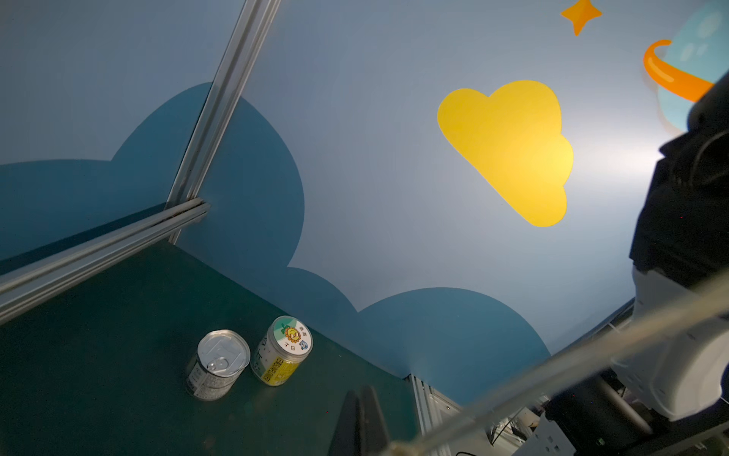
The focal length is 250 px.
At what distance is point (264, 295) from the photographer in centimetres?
63.7

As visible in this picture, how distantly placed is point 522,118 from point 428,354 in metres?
0.57

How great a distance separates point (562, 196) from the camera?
532mm

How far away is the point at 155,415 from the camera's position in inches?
12.57

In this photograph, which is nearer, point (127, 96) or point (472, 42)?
point (127, 96)

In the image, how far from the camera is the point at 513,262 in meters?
0.59

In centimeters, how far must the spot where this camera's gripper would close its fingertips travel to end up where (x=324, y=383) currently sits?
49.1

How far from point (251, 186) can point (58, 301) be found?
32.3 cm

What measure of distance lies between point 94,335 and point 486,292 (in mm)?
723

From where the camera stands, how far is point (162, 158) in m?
0.48

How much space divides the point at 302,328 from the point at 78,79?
437 mm

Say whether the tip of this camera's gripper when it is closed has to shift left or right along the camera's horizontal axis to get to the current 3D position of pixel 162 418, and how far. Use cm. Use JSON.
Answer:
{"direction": "left", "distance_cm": 25.0}

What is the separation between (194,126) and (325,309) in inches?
18.04

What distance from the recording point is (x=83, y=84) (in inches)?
12.18

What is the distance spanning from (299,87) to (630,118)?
0.61 metres

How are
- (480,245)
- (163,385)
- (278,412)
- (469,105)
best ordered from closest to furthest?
(163,385) → (278,412) → (469,105) → (480,245)

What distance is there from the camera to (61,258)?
33.3cm

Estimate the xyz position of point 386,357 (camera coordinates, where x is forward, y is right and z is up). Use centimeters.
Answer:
(70.8, 7.2, -29.6)

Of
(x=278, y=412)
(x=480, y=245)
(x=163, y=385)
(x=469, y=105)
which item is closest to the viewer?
(x=163, y=385)

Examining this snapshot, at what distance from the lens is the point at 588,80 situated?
449 mm

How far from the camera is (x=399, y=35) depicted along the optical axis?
43.4 cm

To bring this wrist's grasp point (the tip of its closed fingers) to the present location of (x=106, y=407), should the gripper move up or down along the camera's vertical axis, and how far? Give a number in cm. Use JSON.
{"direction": "down", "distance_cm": 12.8}

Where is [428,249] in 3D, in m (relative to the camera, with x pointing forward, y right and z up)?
(0.589, 0.157, -0.015)

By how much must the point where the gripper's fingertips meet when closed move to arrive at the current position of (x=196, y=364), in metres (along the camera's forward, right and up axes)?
(0.259, -0.228, -0.106)

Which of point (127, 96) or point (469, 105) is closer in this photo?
point (127, 96)

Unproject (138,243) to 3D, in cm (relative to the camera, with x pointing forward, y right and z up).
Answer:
(42.1, -36.7, 0.1)

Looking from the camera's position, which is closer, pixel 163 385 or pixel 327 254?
pixel 163 385
